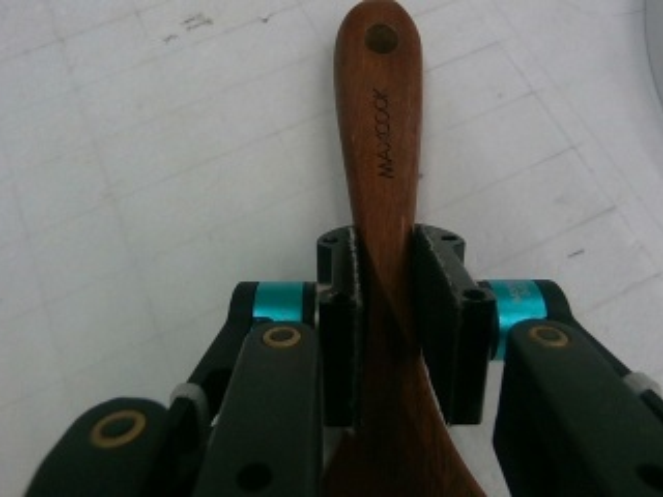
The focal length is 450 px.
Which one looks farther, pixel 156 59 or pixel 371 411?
pixel 156 59

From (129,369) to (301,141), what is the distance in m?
0.073

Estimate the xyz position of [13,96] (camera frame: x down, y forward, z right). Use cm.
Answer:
(-4.5, 13.3, -9.3)

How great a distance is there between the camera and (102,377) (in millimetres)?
108

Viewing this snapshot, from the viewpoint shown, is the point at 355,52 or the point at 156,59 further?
the point at 156,59

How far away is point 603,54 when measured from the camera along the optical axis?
0.130m

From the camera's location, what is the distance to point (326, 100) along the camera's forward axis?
128mm

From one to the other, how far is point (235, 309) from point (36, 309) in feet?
0.228

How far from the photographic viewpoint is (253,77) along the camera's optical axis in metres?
0.132

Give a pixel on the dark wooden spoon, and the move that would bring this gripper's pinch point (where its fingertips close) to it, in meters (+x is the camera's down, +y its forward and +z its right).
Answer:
(378, 133), offset (-0.031, -0.015, -0.001)

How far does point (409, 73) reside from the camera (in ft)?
0.334

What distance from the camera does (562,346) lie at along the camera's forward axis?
0.062 meters

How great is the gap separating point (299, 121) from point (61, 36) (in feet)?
0.264

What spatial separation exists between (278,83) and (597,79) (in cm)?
9.2

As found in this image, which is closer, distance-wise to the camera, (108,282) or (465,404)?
(465,404)

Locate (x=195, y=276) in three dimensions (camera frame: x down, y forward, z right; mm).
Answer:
(7, 115, -34)

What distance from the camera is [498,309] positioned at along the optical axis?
2.80 inches

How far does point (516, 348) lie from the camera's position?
0.063m
